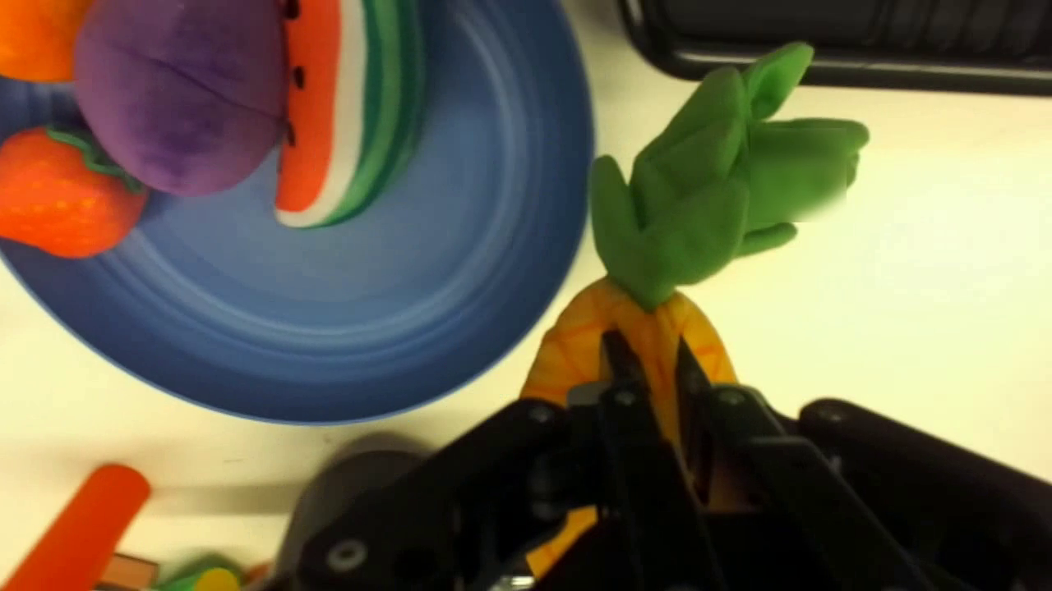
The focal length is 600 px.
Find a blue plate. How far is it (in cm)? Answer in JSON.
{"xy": [312, 327], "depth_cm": 31.0}
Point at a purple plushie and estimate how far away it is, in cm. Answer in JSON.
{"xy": [181, 87], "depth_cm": 19.5}
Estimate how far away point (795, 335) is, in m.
0.337
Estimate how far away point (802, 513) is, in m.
0.087
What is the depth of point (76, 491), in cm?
35.3
